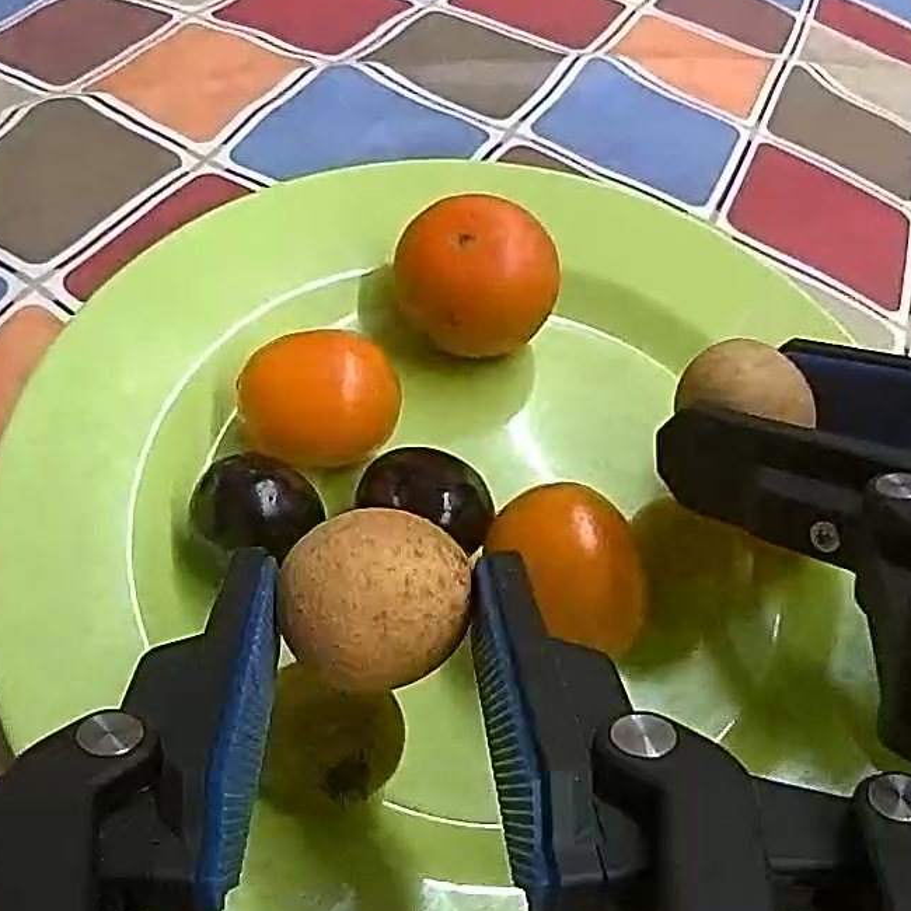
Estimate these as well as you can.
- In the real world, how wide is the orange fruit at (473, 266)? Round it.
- 0.04 m
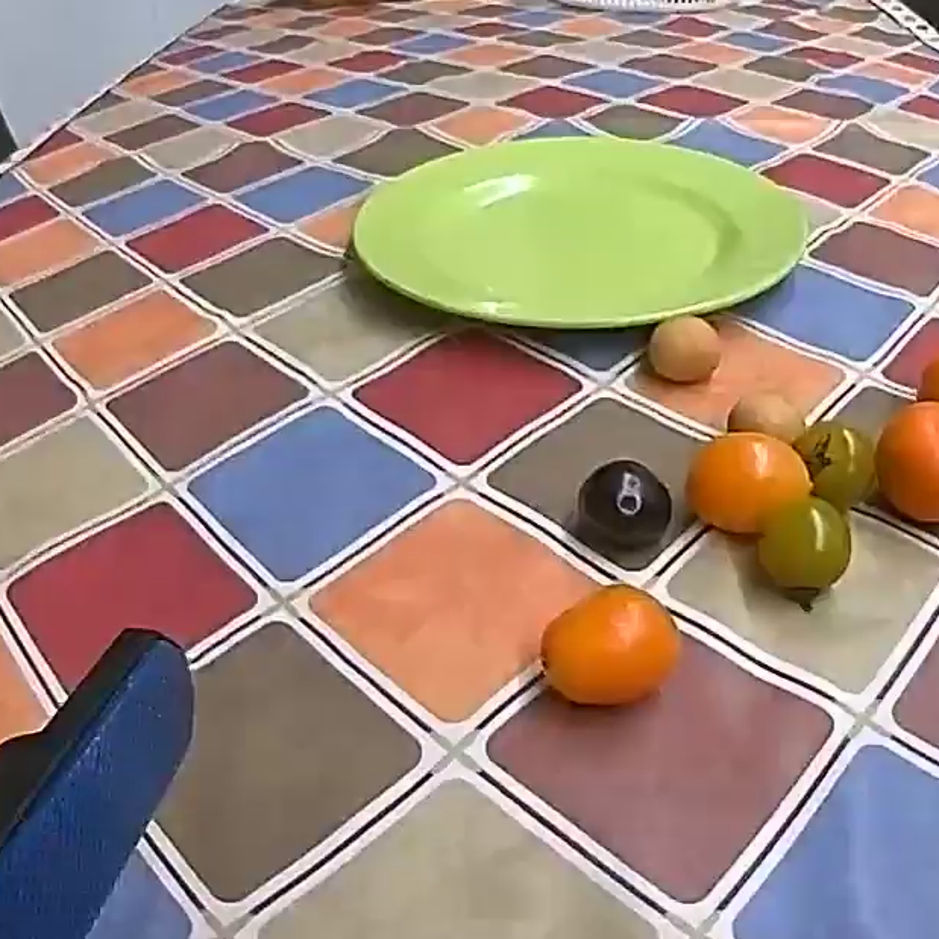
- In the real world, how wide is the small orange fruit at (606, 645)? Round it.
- 0.04 m
